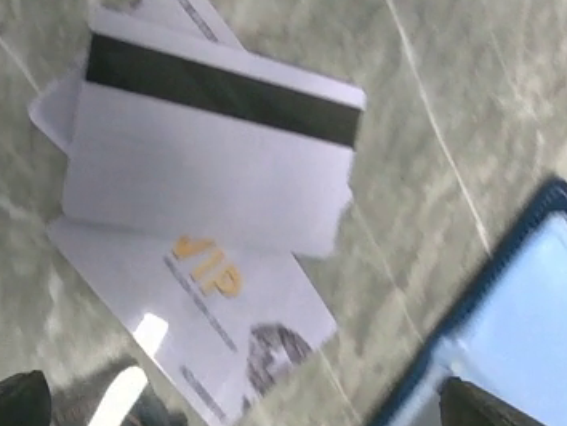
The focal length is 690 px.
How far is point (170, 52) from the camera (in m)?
0.185
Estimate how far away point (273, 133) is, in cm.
20.5
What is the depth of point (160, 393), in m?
0.212
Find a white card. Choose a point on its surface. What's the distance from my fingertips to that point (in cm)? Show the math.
Where the fingertips would meet: at (242, 391), depth: about 14.9 cm
White card: at (213, 128), depth: about 19.6 cm
Forward = object depth - fingertip depth = 19.6 - 14.9 = 4.7 cm
Right of the fingertips: about -1.0 cm
Down from the fingertips: about -6.9 cm
Distance = sqrt(forward^2 + right^2 + down^2) = sqrt(4.7^2 + (-1.0)^2 + (-6.9)^2) = 8.4 cm
